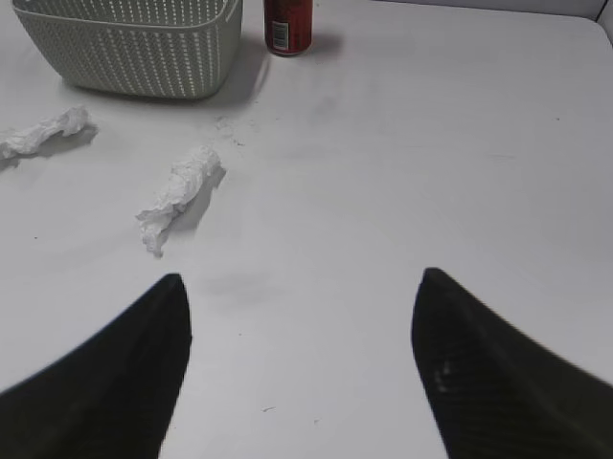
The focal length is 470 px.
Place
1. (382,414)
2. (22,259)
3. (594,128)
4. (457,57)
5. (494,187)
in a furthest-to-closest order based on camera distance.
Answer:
(457,57)
(594,128)
(494,187)
(22,259)
(382,414)

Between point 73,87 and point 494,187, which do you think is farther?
point 73,87

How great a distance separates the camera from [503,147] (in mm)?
451

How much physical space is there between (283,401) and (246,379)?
2.8 centimetres

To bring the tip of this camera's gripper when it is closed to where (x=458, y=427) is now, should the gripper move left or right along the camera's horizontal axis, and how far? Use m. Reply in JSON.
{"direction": "right", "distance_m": 0.031}

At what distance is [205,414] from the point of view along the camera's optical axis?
11.73 inches

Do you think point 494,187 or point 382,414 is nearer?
point 382,414

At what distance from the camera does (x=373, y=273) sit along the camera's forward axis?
363 millimetres

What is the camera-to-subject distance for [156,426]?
9.7 cm

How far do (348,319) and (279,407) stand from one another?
0.077 m

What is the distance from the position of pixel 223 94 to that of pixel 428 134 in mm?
218

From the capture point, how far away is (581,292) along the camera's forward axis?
35.3 centimetres

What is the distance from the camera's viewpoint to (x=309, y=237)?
38.4cm

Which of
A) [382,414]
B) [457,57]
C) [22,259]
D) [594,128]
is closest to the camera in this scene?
[382,414]

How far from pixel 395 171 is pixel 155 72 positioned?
9.74 inches

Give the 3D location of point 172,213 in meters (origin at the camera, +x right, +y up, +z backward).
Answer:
(-0.115, -0.001, -0.399)

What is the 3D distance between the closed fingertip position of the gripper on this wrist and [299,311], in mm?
226

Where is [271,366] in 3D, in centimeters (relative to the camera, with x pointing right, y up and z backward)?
(-2.5, -10.4, -31.7)

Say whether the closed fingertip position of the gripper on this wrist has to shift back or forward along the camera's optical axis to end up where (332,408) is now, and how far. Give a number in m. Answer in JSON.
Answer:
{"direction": "forward", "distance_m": 0.179}

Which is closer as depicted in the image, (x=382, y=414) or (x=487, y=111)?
(x=382, y=414)

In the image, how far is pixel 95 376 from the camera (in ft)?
0.246

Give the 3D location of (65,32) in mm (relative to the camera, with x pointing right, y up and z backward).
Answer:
(-220, 163, -430)

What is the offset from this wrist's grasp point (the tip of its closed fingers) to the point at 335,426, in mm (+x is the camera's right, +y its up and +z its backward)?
(18, -108, -172)

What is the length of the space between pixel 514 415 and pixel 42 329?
0.346 meters

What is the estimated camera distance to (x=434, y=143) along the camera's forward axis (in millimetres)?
455

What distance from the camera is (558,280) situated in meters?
0.358

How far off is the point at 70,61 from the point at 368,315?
0.373 m
